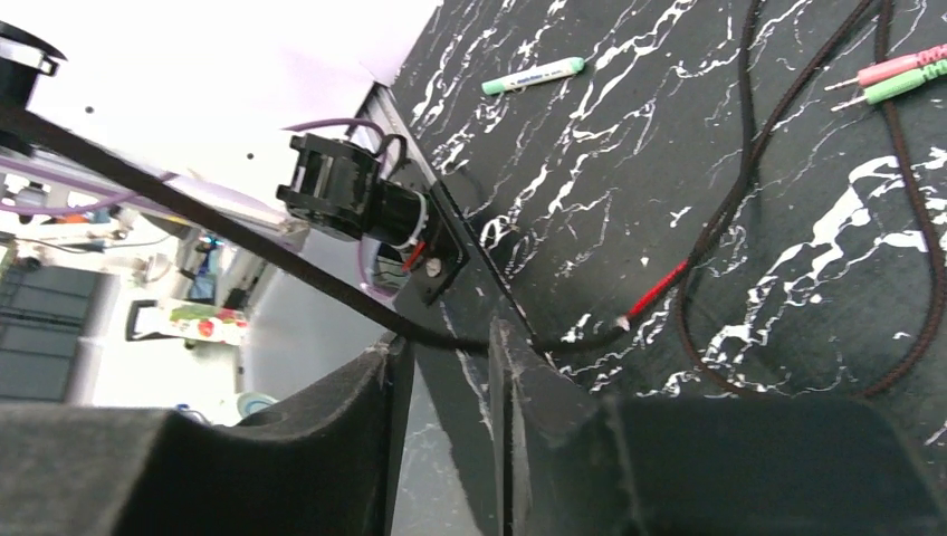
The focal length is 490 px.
Query: distance from fingertips to the green marker?
Result: 33.0 cm
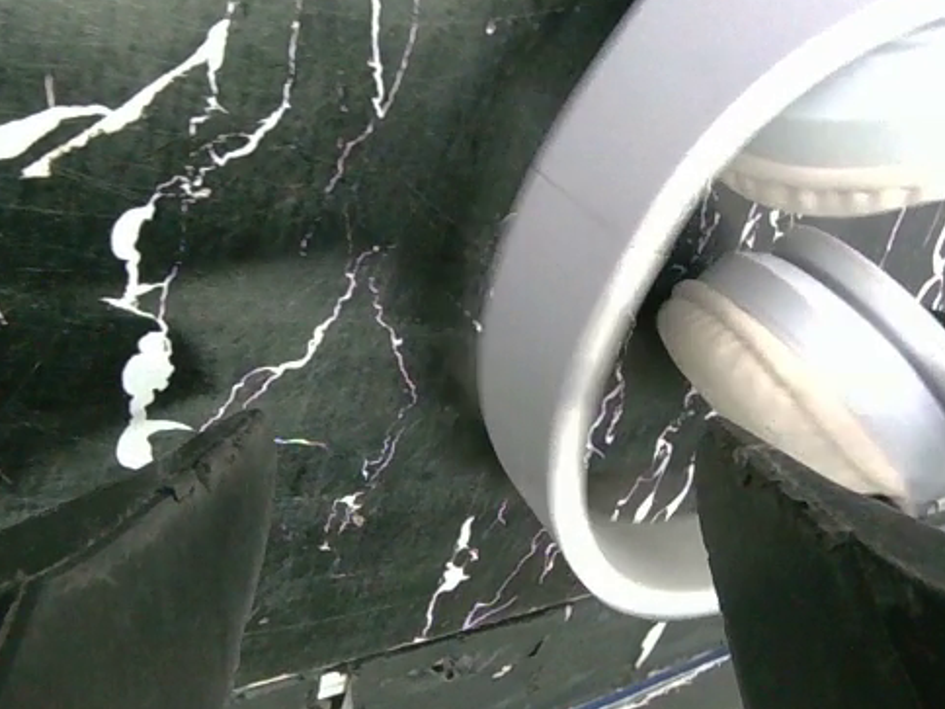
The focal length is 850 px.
Query: distance from fingertips to the white-and-black headphones?
Result: 9.0 cm
